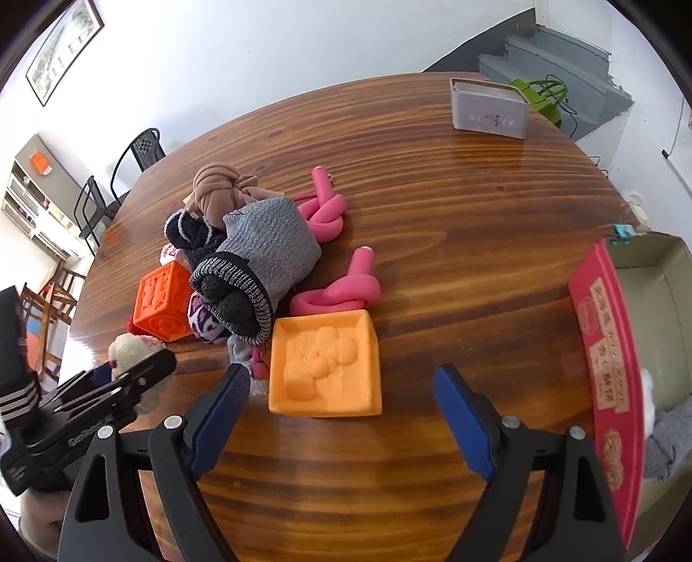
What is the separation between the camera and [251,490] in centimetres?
14.9

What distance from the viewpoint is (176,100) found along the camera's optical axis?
1269mm

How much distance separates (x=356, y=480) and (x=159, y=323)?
0.676 ft

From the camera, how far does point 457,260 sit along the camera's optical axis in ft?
0.648

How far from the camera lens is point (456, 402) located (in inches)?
3.61

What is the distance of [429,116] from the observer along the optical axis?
1.044 ft

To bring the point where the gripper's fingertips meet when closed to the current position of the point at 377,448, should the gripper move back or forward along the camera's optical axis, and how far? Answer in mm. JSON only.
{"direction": "forward", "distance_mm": 19}

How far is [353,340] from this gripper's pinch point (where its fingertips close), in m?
0.015

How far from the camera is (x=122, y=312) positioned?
0.931 feet

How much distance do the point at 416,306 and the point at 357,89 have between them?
495 millimetres

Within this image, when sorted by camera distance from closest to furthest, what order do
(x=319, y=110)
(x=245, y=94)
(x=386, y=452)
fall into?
(x=386, y=452)
(x=319, y=110)
(x=245, y=94)

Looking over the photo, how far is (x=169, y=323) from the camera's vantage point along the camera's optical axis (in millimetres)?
202

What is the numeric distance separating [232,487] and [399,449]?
13.0 cm

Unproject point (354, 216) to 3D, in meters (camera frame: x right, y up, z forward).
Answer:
(0.013, 0.075, 0.246)

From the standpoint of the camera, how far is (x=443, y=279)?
19.3cm

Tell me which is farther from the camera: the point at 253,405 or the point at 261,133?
the point at 261,133

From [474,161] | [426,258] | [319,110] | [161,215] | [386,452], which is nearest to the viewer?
[386,452]

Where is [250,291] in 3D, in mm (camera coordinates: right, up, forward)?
(-45, 2, 129)

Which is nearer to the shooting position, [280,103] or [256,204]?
[256,204]

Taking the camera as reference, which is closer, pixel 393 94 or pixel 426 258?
pixel 426 258

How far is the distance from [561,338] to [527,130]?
0.322 m

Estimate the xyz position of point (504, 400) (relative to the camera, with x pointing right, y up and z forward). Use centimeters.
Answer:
(10.8, -6.9, 14.0)

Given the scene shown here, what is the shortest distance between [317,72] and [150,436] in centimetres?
187.2

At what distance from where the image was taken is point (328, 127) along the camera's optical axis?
357 mm

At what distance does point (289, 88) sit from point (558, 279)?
185.2 centimetres

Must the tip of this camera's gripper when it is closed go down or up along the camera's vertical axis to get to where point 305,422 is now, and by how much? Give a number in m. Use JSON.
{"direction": "down", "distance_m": 0.052}

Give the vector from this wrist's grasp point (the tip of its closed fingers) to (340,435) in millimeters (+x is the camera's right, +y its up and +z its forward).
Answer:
(-1, -56, 29)
